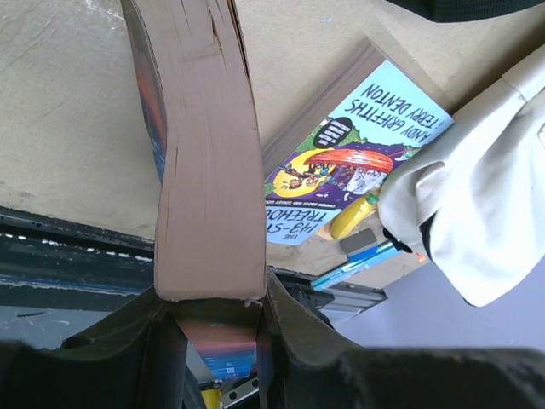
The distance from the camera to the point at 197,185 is 9.8 cm.
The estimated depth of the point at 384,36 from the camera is 25.0 cm.
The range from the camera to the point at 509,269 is 41.3 cm.
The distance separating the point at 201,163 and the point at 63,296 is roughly 34.7 cm.
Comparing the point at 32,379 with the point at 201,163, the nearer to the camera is the point at 32,379.
